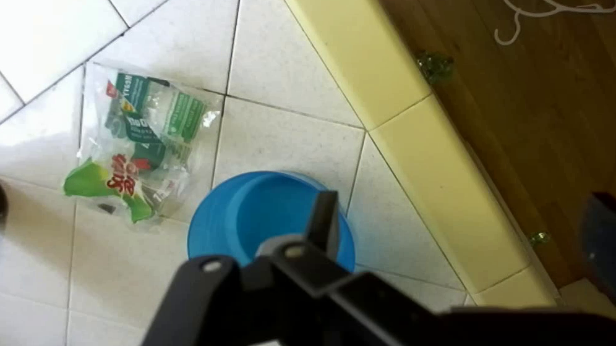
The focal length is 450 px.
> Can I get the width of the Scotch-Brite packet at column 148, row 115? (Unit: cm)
9.0
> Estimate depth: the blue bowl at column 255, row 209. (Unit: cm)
36.0
